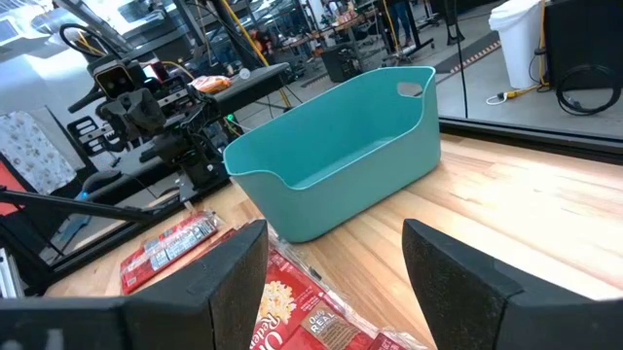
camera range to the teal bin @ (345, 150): 530mm.
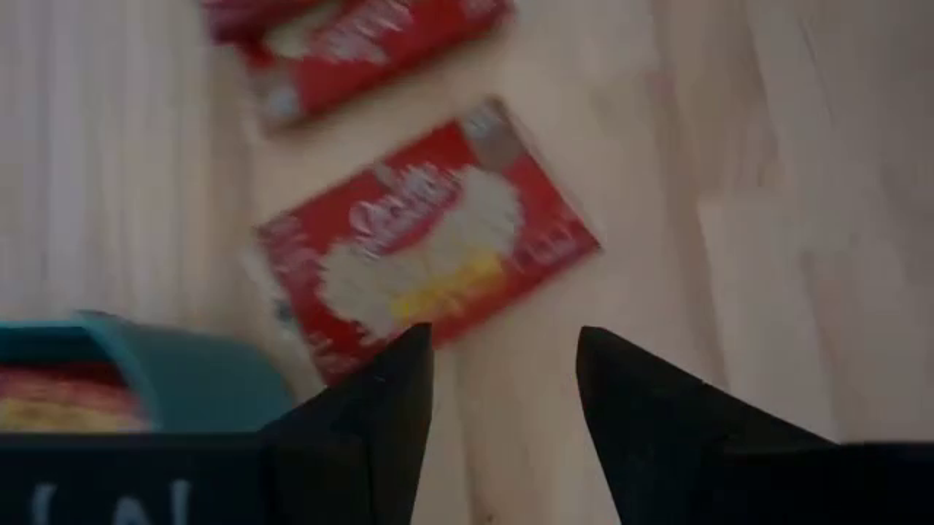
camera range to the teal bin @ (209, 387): 209mm.
